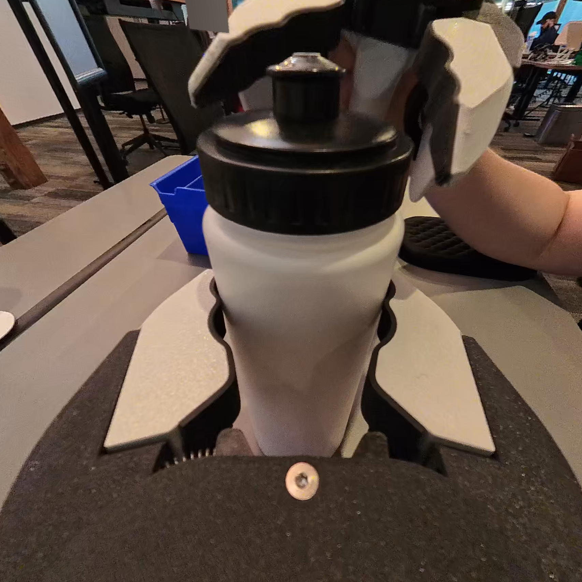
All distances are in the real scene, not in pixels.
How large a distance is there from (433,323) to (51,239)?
54.6cm

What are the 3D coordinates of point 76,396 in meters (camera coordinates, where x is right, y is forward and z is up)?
(-0.052, 0.071, -0.026)

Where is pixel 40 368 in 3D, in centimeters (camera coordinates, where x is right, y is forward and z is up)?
(-23.1, 27.0, -7.1)

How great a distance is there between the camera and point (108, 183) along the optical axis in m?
1.80

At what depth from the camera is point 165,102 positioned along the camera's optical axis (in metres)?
1.08

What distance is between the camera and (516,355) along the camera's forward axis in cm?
26.2

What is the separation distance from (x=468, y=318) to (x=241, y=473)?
0.32 metres

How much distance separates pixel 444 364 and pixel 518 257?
332 mm

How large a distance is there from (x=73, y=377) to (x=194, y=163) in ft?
1.00

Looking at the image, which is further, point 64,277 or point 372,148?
point 64,277

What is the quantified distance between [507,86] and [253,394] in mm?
156

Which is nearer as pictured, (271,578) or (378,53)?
(271,578)

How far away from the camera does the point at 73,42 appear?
2.231 ft

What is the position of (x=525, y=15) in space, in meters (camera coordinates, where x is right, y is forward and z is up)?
(1.336, 1.467, 1.564)

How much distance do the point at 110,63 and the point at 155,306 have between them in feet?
10.90

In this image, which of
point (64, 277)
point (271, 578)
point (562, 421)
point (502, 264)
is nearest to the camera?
point (271, 578)

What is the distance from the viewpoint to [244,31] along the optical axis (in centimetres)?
9.6

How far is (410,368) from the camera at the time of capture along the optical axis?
7.5cm

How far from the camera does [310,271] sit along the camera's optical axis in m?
0.08

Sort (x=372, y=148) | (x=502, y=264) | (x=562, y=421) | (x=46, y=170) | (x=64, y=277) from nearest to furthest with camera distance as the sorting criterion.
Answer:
1. (x=372, y=148)
2. (x=562, y=421)
3. (x=502, y=264)
4. (x=64, y=277)
5. (x=46, y=170)

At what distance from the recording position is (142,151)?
10.001 ft

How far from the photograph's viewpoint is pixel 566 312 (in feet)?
0.99
